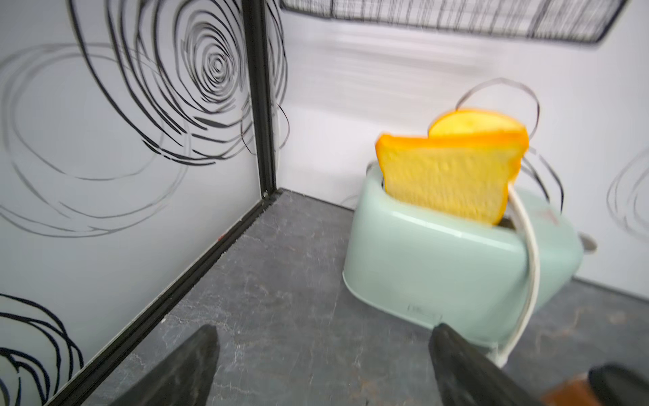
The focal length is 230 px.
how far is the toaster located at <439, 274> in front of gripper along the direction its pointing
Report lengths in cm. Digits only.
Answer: 12.3
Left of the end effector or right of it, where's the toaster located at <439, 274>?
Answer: right
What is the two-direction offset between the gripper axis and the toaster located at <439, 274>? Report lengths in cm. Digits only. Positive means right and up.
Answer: 12.5, -8.3
